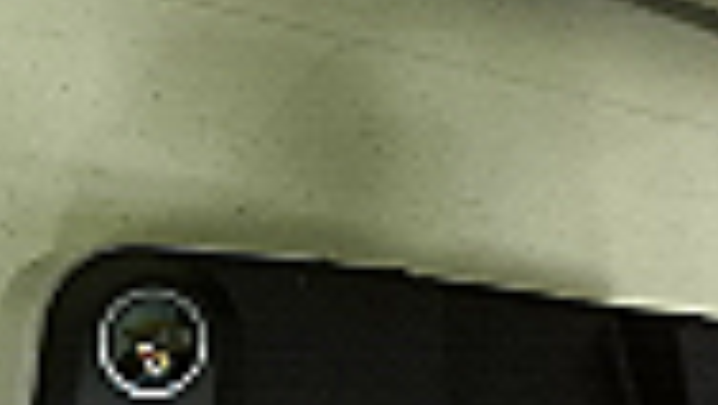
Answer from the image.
Question: What is the distance between the camera and the point at x=576, y=110 in inches?
Answer: 36

Question: how far away is the point at x=278, y=401 from the camera in this shot
(Unit: inches)
Answer: 14

Question: Is the point at x=714, y=347 out past 40 inches from the camera?
Answer: nope

Question: Tell me the distance between the camera and the point at x=87, y=233. (Unit: inches)
Answer: 24

Question: Tell me which of the point at x=660, y=11 and the point at x=378, y=217 is more distant from the lens.
Answer: point at x=660, y=11

Question: Straight-line distance, the point at x=378, y=217 to the point at x=576, y=110 in inches?
Answer: 13

Question: How far is the point at x=523, y=118 from me, looking through this camera in inches?
Answer: 34

Question: Straight-line distance, the point at x=523, y=118 to the point at x=660, y=11 in inches?
Answer: 12

